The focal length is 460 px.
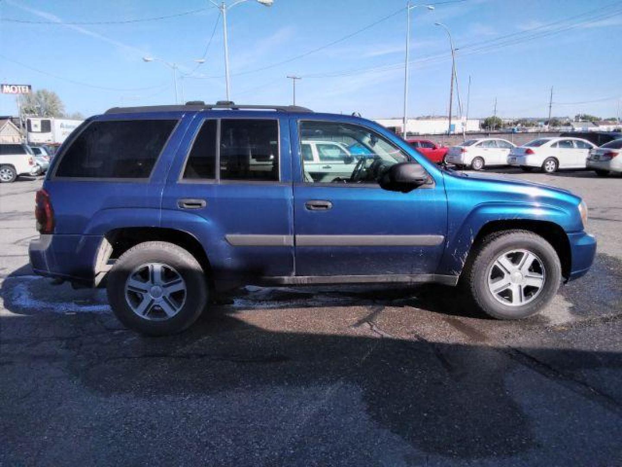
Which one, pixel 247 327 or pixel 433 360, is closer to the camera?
pixel 433 360

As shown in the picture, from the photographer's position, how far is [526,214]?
153 inches

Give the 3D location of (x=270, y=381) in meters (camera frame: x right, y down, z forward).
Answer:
(-0.28, 1.01, 3.12)

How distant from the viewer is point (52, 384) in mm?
3127

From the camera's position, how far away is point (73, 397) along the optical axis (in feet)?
9.73

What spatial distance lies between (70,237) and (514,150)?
68.6 feet

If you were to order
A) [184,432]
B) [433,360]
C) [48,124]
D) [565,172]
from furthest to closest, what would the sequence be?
1. [48,124]
2. [565,172]
3. [433,360]
4. [184,432]

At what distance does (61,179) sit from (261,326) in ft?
6.75

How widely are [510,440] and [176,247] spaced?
9.00 feet

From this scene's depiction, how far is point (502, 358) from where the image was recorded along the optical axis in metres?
3.38

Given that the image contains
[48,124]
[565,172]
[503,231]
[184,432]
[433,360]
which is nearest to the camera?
[184,432]

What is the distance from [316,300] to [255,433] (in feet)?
7.28

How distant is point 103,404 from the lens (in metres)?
2.88

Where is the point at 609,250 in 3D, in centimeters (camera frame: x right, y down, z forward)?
(437, 24, 667)

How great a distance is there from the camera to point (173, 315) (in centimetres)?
383

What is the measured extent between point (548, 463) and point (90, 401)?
2669 millimetres

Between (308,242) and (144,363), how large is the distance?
1.56 m

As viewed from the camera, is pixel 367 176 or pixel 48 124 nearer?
pixel 367 176

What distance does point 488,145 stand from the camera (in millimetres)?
22328

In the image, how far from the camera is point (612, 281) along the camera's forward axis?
5.22 m

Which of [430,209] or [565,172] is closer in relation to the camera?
[430,209]

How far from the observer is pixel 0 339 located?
12.7 ft

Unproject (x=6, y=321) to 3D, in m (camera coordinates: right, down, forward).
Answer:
(-2.84, 0.82, 4.25)
